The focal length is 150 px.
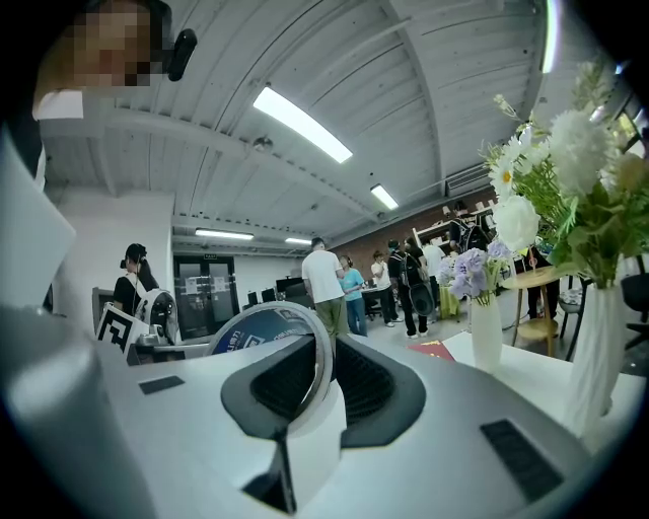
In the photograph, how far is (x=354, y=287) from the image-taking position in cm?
231.7

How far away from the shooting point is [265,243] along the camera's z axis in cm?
432.3

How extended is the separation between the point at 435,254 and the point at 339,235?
3.178 meters

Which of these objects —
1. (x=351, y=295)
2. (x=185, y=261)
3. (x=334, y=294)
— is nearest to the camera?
(x=334, y=294)

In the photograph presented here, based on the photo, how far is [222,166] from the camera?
171.0 cm

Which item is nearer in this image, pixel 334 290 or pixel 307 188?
pixel 334 290

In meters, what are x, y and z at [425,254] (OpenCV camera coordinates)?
(2.112, -0.083, 2.939)

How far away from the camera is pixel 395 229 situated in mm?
4258

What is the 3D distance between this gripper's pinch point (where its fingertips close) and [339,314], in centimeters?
173.5

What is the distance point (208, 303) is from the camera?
3764 millimetres

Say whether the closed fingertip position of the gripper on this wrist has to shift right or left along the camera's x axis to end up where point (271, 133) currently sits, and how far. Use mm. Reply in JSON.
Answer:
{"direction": "left", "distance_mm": 647}

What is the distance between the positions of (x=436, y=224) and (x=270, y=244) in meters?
4.525

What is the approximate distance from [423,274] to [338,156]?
1.938 metres

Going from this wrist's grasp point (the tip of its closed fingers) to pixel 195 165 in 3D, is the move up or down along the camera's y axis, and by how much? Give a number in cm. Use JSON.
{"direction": "up", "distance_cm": 131.0}

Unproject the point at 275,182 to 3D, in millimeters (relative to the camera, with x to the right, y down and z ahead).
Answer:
(-855, -1276, 2353)

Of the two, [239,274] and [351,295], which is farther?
[239,274]

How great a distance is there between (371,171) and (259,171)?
1.930 meters

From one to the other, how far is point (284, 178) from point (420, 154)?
7.950ft

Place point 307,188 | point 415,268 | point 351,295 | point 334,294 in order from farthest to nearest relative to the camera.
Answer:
point 307,188
point 351,295
point 415,268
point 334,294

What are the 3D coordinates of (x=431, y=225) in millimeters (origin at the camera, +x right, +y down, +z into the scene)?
(2835, -898, 3618)

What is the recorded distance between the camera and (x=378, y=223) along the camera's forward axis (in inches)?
178.38

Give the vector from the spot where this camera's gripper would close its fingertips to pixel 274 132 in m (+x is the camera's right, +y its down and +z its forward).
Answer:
(-0.609, -1.556, 1.357)

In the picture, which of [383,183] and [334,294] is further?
[383,183]

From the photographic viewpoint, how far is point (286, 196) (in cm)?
277.1

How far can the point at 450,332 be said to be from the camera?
1.670 m

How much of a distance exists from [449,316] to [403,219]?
292.9 cm

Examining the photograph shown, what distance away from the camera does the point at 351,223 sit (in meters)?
4.545
